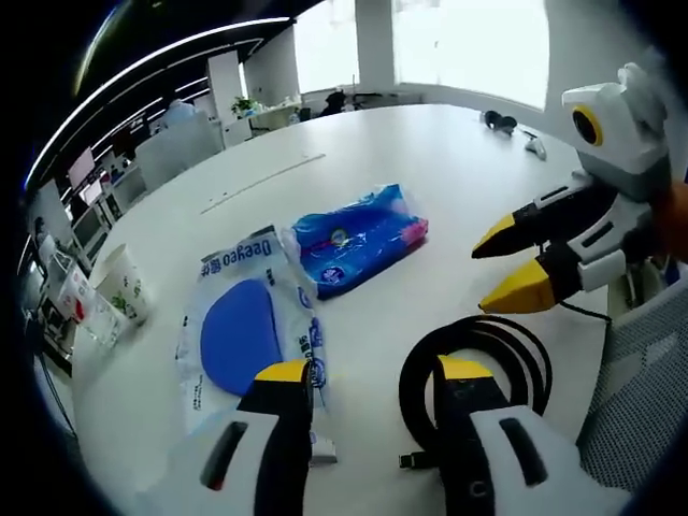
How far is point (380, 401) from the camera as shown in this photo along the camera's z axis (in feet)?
0.42

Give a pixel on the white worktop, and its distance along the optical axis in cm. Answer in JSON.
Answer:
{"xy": [430, 172], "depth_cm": 36.4}

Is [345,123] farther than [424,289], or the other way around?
[345,123]

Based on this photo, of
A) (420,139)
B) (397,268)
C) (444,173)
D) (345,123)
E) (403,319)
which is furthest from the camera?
(345,123)

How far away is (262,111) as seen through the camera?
96.49 inches

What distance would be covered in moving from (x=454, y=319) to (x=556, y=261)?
0.309 ft

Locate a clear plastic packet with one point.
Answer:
(292, 309)

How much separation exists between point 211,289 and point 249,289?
0.169 feet

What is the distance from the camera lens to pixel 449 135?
571 millimetres

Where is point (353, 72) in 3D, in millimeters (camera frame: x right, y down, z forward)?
(-178, -2738, 2377)

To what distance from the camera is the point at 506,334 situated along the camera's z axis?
14.6 centimetres

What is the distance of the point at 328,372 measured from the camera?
0.14m

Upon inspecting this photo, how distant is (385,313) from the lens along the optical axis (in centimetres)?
17.8

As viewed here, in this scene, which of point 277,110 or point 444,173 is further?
point 277,110

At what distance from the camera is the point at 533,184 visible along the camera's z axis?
346 millimetres

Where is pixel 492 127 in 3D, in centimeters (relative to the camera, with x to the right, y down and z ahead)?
(54.5, -58.9, 73.2)

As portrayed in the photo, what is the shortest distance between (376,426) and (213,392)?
0.12 metres

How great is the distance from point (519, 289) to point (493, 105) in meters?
2.32

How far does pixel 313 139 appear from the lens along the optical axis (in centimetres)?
59.1

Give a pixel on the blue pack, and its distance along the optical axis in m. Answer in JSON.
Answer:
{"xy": [355, 242], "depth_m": 0.222}
